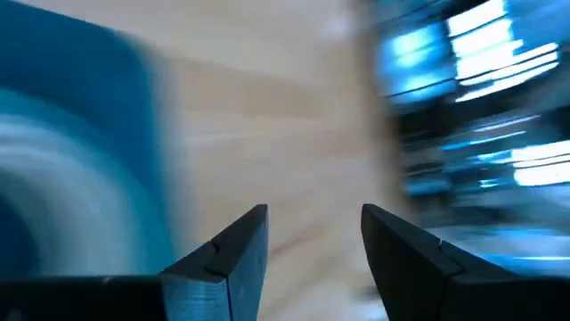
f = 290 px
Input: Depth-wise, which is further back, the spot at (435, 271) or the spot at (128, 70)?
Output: The spot at (128, 70).
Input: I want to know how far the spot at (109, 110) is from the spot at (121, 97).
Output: 1.3 centimetres.
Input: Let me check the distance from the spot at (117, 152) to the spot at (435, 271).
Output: 20.0 centimetres.
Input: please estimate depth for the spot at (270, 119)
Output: 32.1 centimetres.
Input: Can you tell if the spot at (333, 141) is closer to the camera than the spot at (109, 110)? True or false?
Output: False.
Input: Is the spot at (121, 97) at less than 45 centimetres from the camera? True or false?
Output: True.
